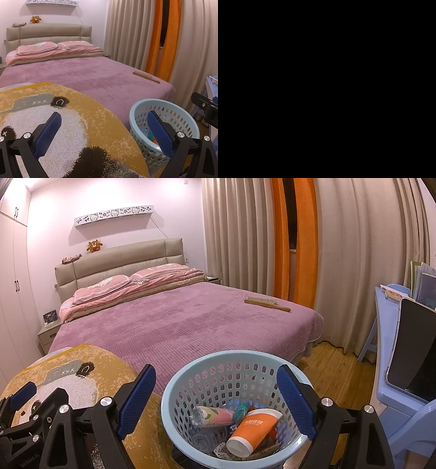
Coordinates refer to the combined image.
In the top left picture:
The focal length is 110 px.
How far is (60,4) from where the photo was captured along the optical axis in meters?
1.579

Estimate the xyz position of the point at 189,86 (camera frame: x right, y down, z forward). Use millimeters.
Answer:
(1353, -23, 1429)

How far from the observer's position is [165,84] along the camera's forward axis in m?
1.135

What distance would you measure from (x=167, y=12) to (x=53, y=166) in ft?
7.504

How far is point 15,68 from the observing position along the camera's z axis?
0.958m

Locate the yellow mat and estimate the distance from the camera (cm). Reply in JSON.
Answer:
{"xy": [87, 106], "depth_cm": 29.0}

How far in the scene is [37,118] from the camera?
0.214m

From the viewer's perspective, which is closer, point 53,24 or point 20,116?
point 20,116

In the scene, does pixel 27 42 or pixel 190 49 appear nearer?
pixel 190 49

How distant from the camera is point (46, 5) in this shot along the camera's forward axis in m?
1.442

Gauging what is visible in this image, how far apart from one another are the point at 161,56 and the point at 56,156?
2057mm

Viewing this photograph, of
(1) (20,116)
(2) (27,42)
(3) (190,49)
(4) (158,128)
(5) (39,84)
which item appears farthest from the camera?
(2) (27,42)

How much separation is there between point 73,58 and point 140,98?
1.281 meters

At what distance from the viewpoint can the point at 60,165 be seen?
0.448 feet

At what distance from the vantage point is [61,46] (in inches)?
61.03

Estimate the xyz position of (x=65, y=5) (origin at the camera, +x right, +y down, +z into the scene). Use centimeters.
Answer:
(-95.2, -184.1, 171.0)

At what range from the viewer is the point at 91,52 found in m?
1.870

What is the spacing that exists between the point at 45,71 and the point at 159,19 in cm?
198.2
